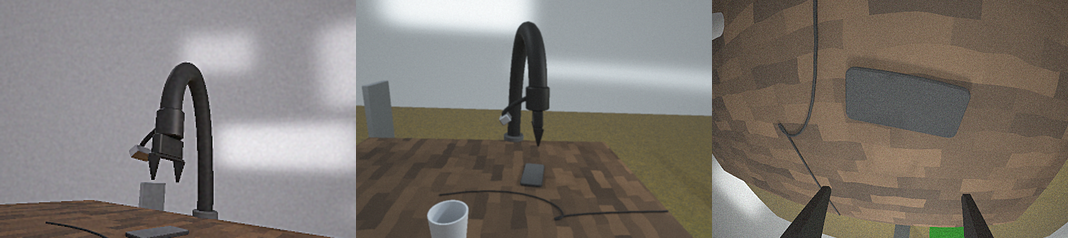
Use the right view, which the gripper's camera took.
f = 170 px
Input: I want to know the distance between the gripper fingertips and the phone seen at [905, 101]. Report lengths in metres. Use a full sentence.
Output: Distance from the claw tips to the phone seen at [905, 101] is estimated at 0.110 m.
